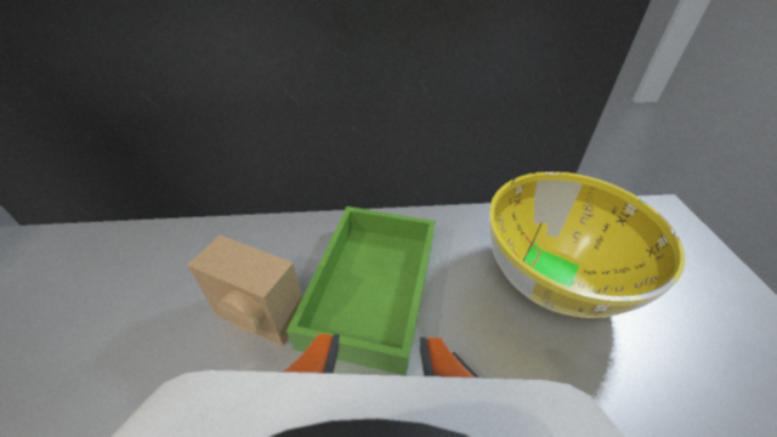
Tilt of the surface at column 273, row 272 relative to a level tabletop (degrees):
1
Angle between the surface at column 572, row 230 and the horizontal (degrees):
51
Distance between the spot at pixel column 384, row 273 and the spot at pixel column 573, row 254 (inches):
8.8
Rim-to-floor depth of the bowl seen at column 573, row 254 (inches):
3.1
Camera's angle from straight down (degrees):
47
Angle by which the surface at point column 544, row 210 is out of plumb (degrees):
30
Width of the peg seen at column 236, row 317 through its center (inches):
1.6
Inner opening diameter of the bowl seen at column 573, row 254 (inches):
6.5
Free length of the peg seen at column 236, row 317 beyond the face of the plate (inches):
0.5
